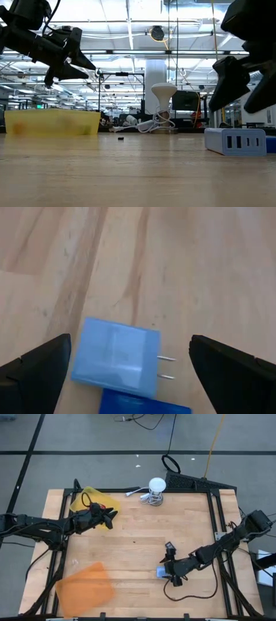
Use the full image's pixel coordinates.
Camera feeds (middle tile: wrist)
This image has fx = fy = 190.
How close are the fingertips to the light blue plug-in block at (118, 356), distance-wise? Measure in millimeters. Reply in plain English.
It's 19 mm.

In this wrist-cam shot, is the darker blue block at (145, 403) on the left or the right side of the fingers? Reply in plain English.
I'm going with right.

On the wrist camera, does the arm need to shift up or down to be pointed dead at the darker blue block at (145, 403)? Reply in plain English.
Head down to aim at the darker blue block at (145, 403).

